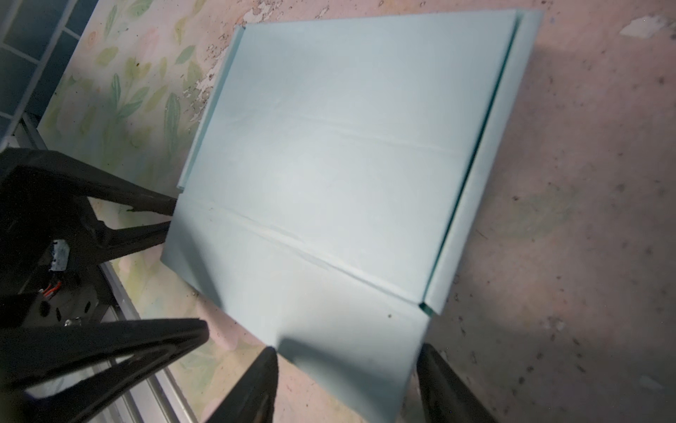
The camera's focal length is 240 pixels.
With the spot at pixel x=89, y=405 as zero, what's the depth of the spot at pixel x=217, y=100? 43 millimeters
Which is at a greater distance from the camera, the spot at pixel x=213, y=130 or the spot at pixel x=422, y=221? the spot at pixel x=213, y=130
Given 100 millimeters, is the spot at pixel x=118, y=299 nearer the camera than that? no
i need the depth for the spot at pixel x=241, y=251 113 millimeters
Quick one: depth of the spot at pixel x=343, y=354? 87 millimeters
